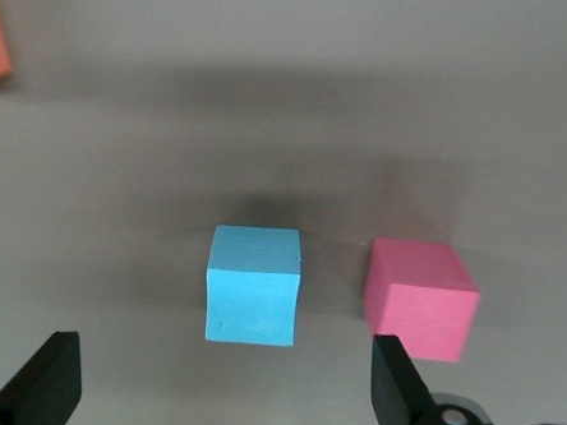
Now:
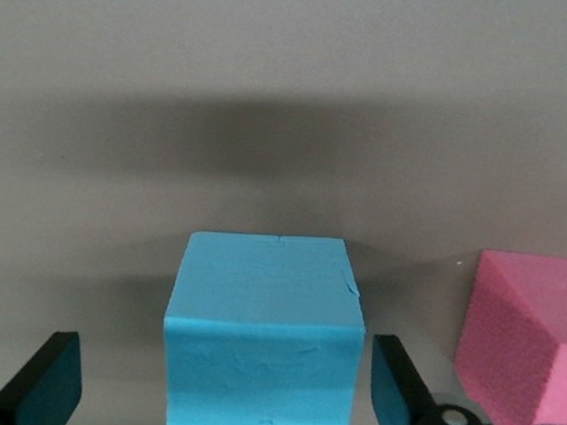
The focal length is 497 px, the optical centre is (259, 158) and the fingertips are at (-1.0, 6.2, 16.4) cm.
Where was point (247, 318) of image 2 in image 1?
[246, 269]
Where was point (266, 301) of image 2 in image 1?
[255, 261]
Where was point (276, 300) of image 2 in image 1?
[260, 261]
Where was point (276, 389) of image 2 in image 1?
[260, 304]
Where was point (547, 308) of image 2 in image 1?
[396, 267]
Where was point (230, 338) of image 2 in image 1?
[238, 279]
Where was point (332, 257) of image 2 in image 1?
[291, 239]
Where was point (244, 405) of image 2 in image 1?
[244, 311]
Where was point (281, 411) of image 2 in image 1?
[262, 314]
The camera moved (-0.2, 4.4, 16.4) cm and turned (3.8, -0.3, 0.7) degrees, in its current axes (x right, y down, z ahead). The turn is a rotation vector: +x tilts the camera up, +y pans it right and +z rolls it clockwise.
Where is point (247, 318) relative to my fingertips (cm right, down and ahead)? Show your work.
Same point in image 1: (246, 269)
Lens distortion: small, but the point shifts too little to triangulate reliably
Depth by eye ~ 15.0 cm
Right of the camera = (x - centre x) * depth / focal length = (247 - 259) * 15.0 / 497 = -0.4 cm
Down from the camera = (y - centre y) * depth / focal length = (318 - 158) * 15.0 / 497 = 4.8 cm
From the fingertips = (right, down, depth) - fingertips = (-0.4, 4.8, 15.0) - (-1.0, 6.2, 16.4) = (0.6, -1.4, -1.4) cm
Between the fingers? maybe
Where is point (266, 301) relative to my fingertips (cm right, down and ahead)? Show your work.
Same point in image 1: (255, 261)
Lens distortion: small
With the camera's turn undone = (255, 261) rotated by (-3.8, 0.3, -0.7) degrees = (259, 296)
Disparity in x = 259 - 266 = -7 px, too small to triangulate
Depth by eye ~ 15.9 cm
Right of the camera = (x - centre x) * depth / focal length = (266 - 259) * 15.9 / 497 = 0.2 cm
Down from the camera = (y - centre y) * depth / focal length = (301 - 158) * 15.9 / 497 = 4.6 cm
From the fingertips = (right, down, depth) - fingertips = (0.2, 4.6, 15.9) - (-1.0, 6.2, 16.4) = (1.2, -1.6, -0.5) cm
Between the fingers? maybe
